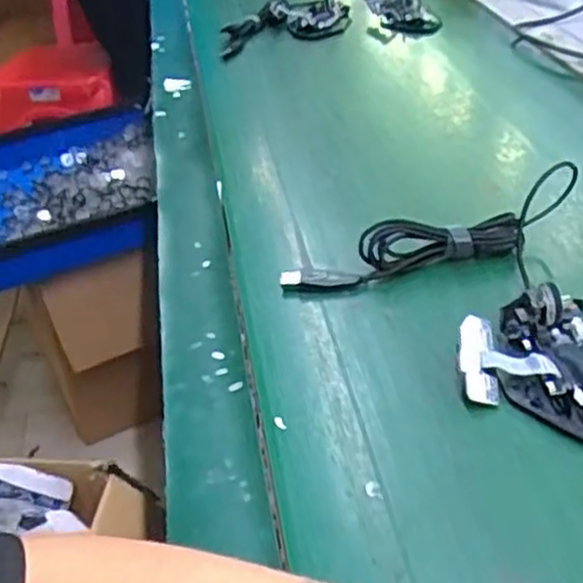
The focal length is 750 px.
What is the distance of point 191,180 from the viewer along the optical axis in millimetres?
641

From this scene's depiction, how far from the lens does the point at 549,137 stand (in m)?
0.767

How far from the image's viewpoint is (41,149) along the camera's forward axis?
4.768ft

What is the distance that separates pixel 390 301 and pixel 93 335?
0.843 metres

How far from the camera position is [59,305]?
1.221 meters

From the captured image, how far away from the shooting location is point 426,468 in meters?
0.376

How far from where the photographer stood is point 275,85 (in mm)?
800

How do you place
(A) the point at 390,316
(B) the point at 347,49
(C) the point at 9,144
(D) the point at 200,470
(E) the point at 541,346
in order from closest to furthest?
1. (D) the point at 200,470
2. (E) the point at 541,346
3. (A) the point at 390,316
4. (B) the point at 347,49
5. (C) the point at 9,144

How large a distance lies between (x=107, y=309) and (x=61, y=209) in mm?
190

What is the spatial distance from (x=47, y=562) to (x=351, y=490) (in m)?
0.148

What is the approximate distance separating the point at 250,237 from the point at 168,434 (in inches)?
7.86

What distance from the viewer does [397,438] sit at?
39.2 centimetres

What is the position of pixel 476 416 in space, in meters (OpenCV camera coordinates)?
(0.098, 0.067, 0.398)

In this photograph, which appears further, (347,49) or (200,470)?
(347,49)

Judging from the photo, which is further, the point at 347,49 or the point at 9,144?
the point at 9,144

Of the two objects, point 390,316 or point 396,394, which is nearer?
point 396,394

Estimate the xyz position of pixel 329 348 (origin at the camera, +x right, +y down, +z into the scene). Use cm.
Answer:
(2.3, 3.4, 45.3)

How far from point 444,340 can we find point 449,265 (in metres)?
0.075

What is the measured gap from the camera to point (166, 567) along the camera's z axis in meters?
0.270

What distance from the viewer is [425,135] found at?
686 mm

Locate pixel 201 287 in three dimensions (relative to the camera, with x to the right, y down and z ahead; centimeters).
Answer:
(-6.1, -0.3, 51.6)

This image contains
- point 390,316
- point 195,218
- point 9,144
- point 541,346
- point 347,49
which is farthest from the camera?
point 9,144

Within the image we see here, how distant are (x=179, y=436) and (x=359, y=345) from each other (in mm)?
122
